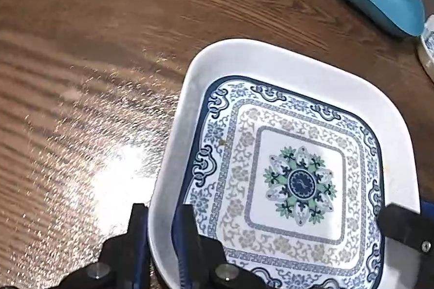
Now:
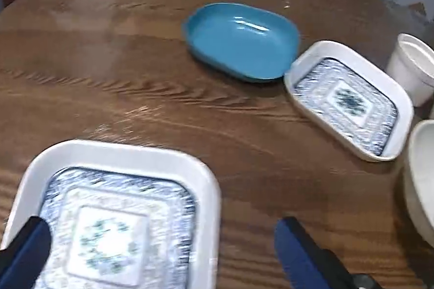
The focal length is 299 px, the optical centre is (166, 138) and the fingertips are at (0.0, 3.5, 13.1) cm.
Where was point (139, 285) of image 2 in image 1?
[340, 239]
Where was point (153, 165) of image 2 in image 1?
[338, 91]
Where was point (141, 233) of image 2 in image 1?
[337, 172]
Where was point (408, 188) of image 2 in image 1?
out of view
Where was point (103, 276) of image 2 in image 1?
[300, 227]
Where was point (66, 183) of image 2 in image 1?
[233, 95]
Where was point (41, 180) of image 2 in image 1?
[201, 86]
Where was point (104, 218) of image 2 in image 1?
[293, 147]
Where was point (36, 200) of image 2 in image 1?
[196, 112]
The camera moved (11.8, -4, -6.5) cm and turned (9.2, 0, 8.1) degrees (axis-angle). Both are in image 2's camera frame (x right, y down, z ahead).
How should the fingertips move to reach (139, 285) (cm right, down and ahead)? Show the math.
In image 1: (340, 239)
Lens distortion: too large to triangulate
Estimated depth ≈ 18.9 cm
Right of the camera ≈ -1.9 cm
Down from the camera ≈ 10.2 cm
Offset = (right, down, depth) − fingertips = (-1.9, 10.2, 18.9) − (0.0, 3.5, 13.1) = (-1.9, 6.7, 5.8) cm
If I closed now, would that point be between the fingertips? no
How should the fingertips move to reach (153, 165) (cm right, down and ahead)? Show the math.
In image 1: (338, 91)
Lens distortion: too large to triangulate
Estimated depth ≈ 24.4 cm
Right of the camera = (x − centre x) × depth / focal length = (153 − 166) × 24.4 / 299 = -1.1 cm
Down from the camera = (y − centre y) × depth / focal length = (165 − 138) × 24.4 / 299 = 2.2 cm
Offset = (right, down, depth) − fingertips = (-1.1, 2.2, 24.4) − (0.0, 3.5, 13.1) = (-1.1, -1.3, 11.3) cm
If I closed now, would that point be between the fingertips? no
